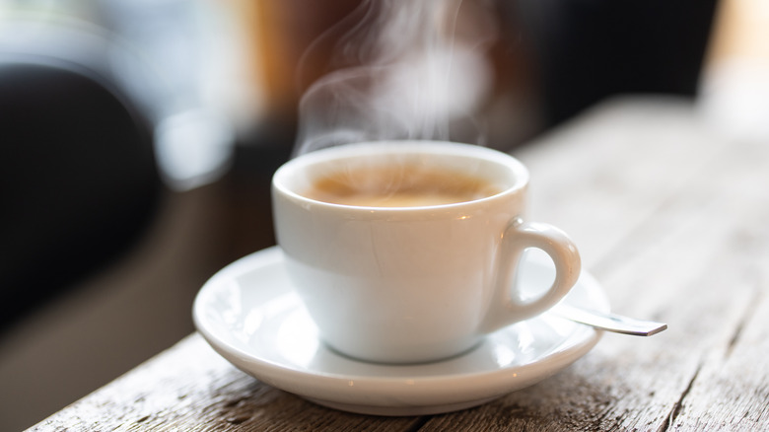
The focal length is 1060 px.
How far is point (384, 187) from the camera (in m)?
0.403
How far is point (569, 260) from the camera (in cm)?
33.4
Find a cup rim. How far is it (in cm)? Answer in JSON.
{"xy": [400, 149], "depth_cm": 39.3}
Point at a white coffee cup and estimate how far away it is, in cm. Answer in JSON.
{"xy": [414, 253], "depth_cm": 33.1}
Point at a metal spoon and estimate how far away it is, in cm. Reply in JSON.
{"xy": [609, 321], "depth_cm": 34.8}
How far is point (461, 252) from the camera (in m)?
0.335
